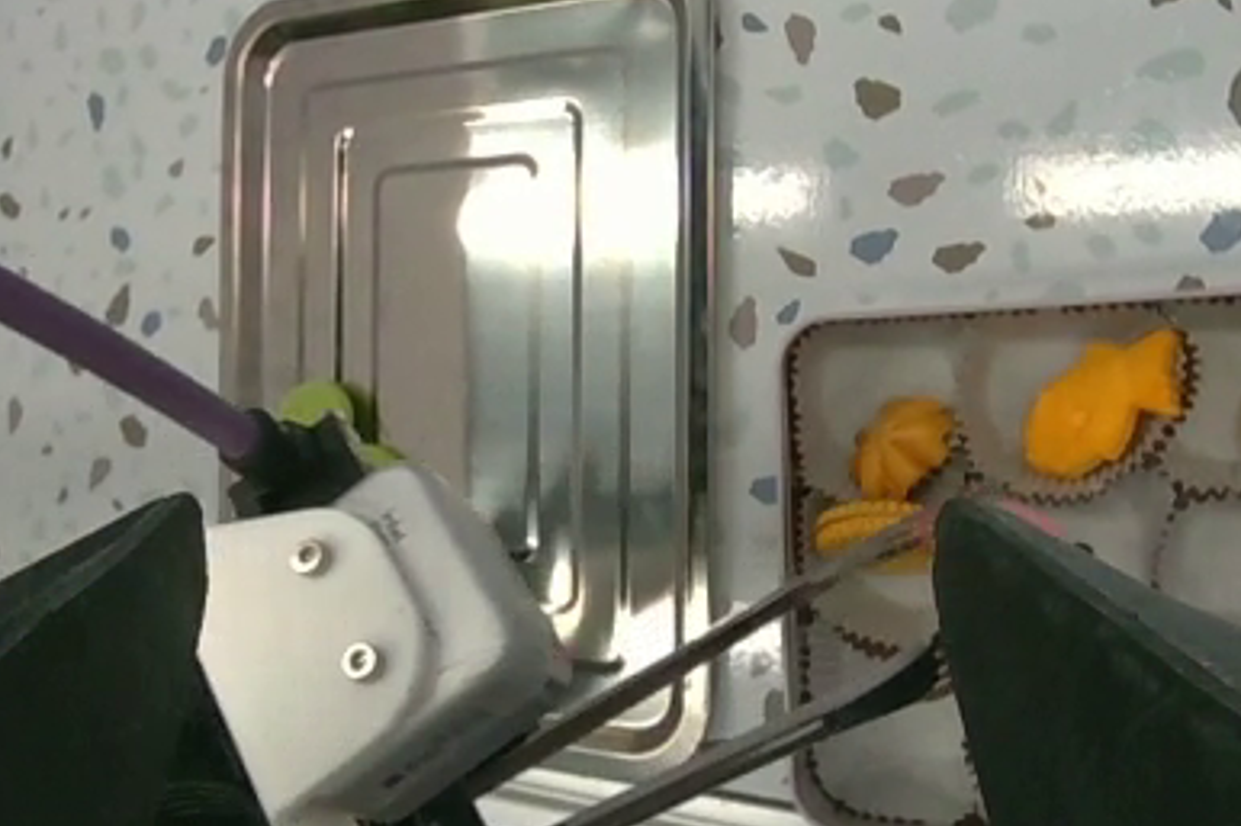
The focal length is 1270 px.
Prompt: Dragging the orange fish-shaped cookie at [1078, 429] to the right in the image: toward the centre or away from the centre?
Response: away from the centre

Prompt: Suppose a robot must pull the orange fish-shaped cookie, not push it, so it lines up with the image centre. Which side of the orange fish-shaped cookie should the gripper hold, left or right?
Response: left

